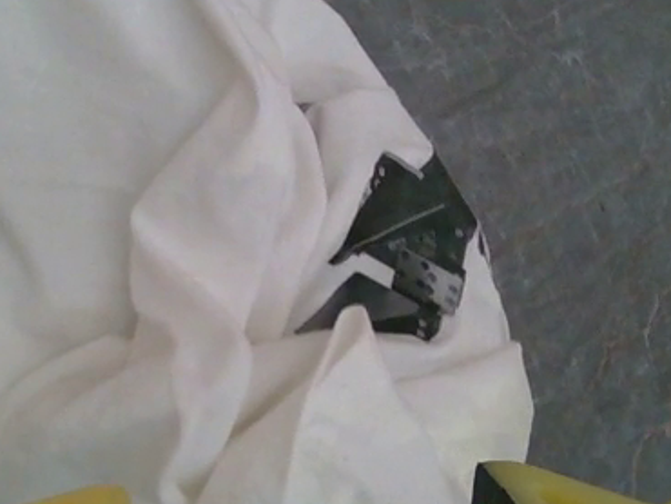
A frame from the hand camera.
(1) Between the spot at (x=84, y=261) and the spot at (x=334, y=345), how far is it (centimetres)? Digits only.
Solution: 8.4
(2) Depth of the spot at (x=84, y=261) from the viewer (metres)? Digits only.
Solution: 0.222
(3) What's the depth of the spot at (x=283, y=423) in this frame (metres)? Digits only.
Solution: 0.215
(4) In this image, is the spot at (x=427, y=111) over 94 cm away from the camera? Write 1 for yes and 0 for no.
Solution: 0
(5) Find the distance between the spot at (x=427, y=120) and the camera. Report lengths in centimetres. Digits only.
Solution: 39.0
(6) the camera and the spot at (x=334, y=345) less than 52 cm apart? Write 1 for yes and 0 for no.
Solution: 1
